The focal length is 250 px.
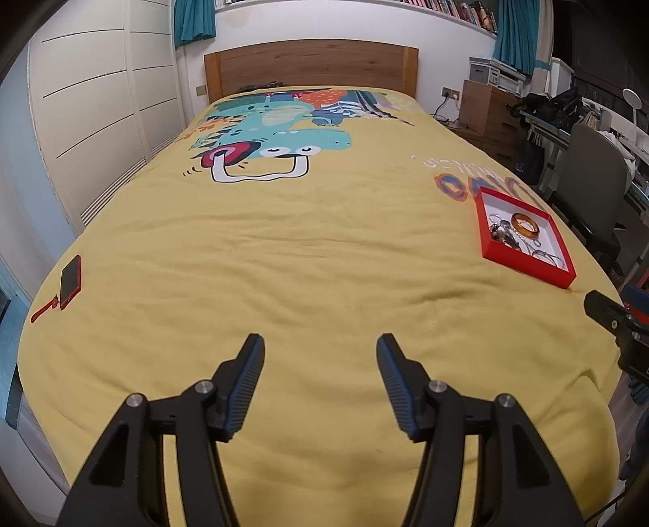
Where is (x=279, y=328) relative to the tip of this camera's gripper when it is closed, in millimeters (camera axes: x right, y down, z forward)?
(-46, 27, 142)

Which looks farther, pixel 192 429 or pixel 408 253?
pixel 408 253

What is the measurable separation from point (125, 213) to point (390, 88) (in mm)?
1838

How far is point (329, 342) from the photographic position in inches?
10.22

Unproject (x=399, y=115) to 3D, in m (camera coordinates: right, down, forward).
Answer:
(0.406, -0.815, 1.051)

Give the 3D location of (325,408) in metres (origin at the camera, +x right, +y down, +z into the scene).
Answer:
(0.005, 0.126, 0.208)

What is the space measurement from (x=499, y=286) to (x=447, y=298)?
3.98 inches

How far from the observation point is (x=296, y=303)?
295 millimetres

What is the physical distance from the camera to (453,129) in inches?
54.02

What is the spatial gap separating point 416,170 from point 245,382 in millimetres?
587

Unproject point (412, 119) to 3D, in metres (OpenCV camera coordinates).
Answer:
(0.461, -0.777, 1.021)

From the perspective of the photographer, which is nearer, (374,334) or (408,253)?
(374,334)

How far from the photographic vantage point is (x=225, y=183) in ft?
1.649

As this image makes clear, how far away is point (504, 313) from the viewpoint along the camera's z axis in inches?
10.29

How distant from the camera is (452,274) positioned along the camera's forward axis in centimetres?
30.9

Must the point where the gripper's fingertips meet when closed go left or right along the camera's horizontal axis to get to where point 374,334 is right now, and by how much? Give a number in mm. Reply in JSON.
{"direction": "right", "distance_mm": 58}

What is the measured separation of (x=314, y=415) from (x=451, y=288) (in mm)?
229

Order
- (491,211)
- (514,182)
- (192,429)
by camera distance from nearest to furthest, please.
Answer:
(192,429)
(491,211)
(514,182)

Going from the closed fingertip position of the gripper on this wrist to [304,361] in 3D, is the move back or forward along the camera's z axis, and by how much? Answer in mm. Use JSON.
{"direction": "forward", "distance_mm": 114}

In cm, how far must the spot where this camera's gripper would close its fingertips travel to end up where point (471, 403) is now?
8.3

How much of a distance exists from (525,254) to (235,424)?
1.398 feet

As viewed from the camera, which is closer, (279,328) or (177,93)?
(279,328)

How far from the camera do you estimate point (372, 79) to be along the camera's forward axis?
4.507 ft

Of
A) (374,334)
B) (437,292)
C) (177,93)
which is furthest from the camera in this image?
(177,93)

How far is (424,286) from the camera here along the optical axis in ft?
0.980

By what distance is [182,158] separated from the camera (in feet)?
2.250

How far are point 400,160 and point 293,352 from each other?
1.784 ft
